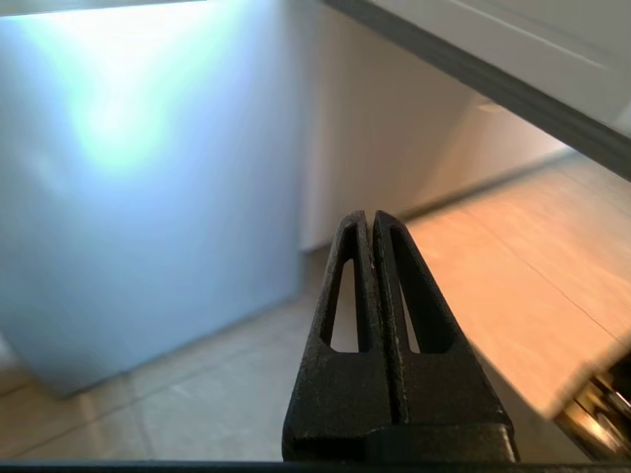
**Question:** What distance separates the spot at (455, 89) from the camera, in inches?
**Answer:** 41.7in.

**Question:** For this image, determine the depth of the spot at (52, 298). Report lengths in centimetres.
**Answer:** 77.0cm.

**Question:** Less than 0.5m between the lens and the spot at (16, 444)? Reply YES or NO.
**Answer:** NO.

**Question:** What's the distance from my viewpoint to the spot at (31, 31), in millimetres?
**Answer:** 514mm.

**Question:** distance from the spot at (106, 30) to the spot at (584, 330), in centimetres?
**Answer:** 134.6cm.

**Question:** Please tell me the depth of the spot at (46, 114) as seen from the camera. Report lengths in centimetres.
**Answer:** 57.7cm.

